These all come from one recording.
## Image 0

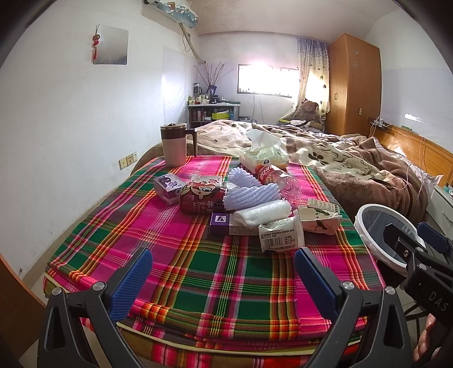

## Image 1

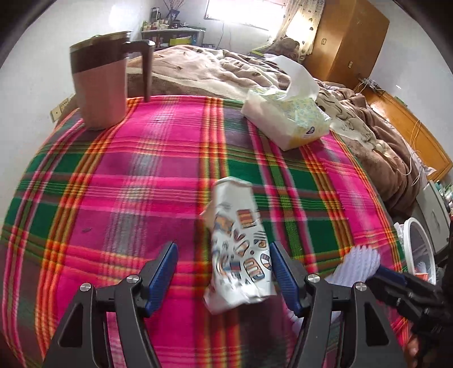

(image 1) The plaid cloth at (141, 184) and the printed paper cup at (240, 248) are 11 cm apart.
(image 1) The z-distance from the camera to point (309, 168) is 21 cm.
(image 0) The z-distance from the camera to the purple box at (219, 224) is 28 cm.
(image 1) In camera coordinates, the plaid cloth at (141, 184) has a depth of 15 cm.
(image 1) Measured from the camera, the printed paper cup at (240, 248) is 10 cm away.
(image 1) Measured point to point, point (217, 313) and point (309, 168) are 20 cm apart.
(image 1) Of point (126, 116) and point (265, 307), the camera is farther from point (126, 116).
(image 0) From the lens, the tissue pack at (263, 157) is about 48 cm away.
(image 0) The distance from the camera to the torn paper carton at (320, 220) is 25 cm.
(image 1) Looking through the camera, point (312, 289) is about 7 cm away.
